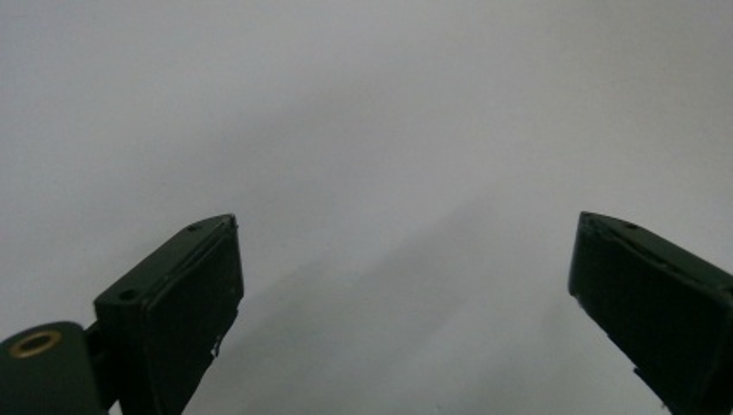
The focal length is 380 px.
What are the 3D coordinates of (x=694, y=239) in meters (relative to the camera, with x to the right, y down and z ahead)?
(0.125, 0.012, 0.143)

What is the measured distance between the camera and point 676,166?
0.520 feet

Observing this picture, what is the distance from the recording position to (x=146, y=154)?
14.5 cm

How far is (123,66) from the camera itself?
6.51 inches

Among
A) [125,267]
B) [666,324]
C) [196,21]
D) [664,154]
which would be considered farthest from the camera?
[196,21]

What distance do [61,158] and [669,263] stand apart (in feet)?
0.623

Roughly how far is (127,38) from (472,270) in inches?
7.26

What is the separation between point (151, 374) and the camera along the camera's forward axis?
0.060 m

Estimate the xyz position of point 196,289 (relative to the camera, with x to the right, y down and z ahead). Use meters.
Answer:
(-0.033, 0.016, 0.072)

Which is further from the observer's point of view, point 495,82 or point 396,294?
point 495,82

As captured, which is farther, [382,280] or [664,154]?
[664,154]

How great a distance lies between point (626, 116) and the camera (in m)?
0.170

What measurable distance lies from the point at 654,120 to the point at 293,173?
0.164 m

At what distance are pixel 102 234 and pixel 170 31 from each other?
10.4 cm

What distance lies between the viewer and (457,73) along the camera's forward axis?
0.176 m

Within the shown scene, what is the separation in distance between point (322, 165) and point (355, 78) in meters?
0.049

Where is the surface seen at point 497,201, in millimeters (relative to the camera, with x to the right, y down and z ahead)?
(50, -2, 145)

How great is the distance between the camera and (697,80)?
184 mm

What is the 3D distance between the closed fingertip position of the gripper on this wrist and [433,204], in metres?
0.034

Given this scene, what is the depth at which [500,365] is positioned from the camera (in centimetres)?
11.8

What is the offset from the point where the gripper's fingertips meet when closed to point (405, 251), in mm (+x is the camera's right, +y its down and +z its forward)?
(4, 8, 20)

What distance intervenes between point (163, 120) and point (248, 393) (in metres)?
0.112

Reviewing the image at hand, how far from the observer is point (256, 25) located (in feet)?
0.600

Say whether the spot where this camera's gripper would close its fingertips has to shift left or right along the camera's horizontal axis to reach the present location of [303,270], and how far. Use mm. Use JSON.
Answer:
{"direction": "left", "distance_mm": 31}

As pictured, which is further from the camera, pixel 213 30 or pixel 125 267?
pixel 213 30

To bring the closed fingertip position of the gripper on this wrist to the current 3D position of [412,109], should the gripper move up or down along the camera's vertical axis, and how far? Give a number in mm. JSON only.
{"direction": "up", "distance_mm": 50}

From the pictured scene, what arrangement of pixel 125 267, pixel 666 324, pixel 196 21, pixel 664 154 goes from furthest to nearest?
pixel 196 21 > pixel 664 154 > pixel 125 267 > pixel 666 324
